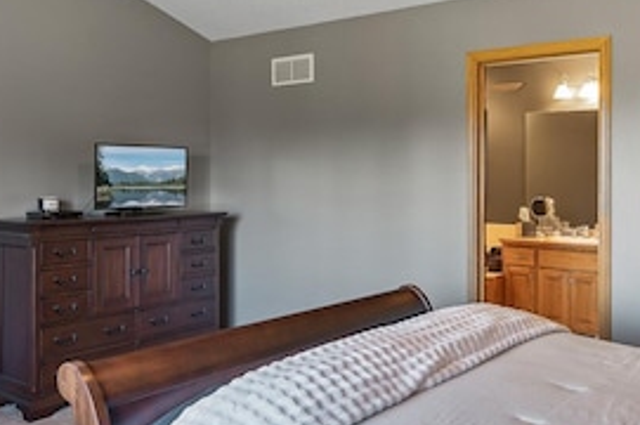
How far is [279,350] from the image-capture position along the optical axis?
2328 millimetres

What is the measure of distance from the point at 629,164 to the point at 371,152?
163 cm

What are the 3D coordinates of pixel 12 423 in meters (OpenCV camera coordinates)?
(-1.62, 1.11, 3.85)

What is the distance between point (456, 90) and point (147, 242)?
2.16m

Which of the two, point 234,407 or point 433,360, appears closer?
point 234,407

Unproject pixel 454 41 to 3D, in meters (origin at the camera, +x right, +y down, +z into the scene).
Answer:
(0.83, -1.06, 4.20)

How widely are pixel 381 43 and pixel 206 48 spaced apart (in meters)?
1.55

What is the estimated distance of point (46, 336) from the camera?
12.9 feet

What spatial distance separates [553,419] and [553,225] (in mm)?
4185

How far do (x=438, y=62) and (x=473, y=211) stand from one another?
953mm

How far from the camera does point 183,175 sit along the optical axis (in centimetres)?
506

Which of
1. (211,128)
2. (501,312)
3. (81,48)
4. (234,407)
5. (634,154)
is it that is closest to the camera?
(234,407)

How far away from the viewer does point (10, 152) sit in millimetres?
4213

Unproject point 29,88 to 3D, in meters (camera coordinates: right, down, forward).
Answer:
(-1.77, -0.77, 4.28)

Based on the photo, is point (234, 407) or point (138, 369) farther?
point (138, 369)

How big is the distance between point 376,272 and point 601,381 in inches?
105

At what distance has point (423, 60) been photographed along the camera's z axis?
434 cm

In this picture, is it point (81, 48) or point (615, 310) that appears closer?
point (615, 310)

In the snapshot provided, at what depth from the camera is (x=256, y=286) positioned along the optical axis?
17.3 ft

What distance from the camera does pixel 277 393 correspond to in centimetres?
168

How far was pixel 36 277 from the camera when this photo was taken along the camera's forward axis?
387 cm

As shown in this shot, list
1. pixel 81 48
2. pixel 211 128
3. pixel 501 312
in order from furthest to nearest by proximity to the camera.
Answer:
pixel 211 128 > pixel 81 48 > pixel 501 312

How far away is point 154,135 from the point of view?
5047 mm
